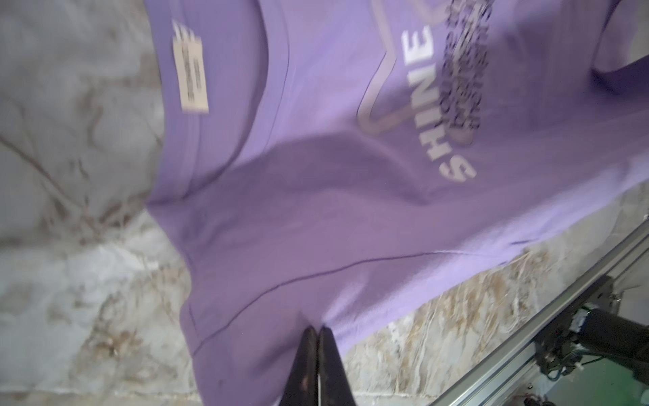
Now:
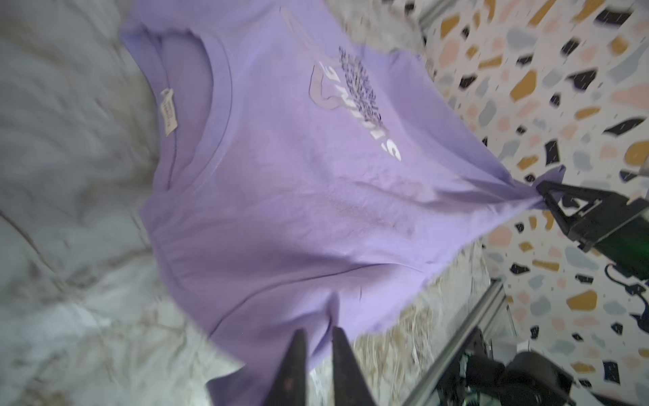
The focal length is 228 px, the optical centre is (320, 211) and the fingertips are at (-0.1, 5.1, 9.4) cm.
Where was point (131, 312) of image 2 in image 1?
[178, 254]
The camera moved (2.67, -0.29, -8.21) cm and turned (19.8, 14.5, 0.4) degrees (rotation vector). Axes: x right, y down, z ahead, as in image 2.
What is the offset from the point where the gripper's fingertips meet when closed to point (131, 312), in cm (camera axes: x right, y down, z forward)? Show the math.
Same point in image 1: (178, 254)
Lens distortion: small
With the camera's turn undone = (178, 254) rotated by (-19.8, -14.5, -0.4) degrees = (44, 372)
Shift in x = 44 - 131 = -87 px
Pixels from centre = 44 - 320 = -276 px
Depth = (focal length * move right - pixels from centre * move ahead) / shift = (228 * 2.67 - (-276) * (-8.21)) / (-87) = (608.76 - 2265.96) / (-87) = -1657.2 / (-87) = 19.0 cm
Right of the camera ~ -15.7 cm
Down from the camera ~ 7.8 cm
Offset = (right, down, depth) - fingertips = (-15.7, 7.8, 19.0) - (-0.1, 5.1, 9.4) = (-15.6, 2.7, 9.6) cm
If I closed now, would that point be between the fingertips? no
